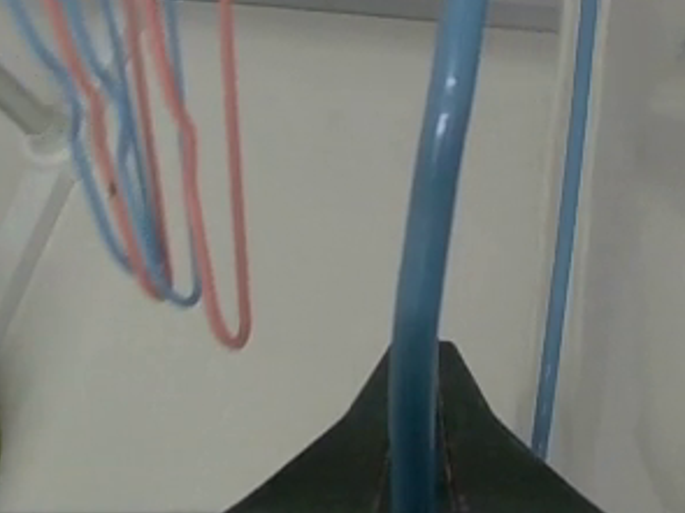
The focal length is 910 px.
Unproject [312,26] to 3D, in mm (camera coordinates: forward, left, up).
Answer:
(720, 22, 182)

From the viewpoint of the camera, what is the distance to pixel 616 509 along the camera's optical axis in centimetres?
51.4

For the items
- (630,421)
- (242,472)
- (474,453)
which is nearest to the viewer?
(474,453)

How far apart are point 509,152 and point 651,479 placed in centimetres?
24.0

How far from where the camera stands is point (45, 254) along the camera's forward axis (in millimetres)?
704

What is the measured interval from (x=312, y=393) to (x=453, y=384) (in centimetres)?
48.2

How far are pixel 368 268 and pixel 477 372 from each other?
107 millimetres

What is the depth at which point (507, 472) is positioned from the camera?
0.294 feet

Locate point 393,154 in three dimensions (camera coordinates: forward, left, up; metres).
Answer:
(0.652, -0.038, 0.074)

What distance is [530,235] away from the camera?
59.6 cm

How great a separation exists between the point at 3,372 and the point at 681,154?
50.0 cm

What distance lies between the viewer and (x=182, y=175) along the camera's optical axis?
68.7cm

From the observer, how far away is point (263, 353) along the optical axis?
62.0 centimetres

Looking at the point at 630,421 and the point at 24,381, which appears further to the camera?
the point at 24,381

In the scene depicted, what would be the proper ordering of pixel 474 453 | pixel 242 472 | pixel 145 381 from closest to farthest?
1. pixel 474 453
2. pixel 242 472
3. pixel 145 381

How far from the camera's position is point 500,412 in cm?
55.7

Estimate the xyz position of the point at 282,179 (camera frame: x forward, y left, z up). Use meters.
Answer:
(0.671, 0.043, 0.056)

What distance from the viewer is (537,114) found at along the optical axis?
62.9cm

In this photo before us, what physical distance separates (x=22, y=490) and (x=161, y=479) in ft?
0.333

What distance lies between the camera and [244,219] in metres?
0.666

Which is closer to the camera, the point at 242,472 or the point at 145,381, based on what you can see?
the point at 242,472

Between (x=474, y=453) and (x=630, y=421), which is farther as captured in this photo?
(x=630, y=421)

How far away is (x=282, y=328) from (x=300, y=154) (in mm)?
135
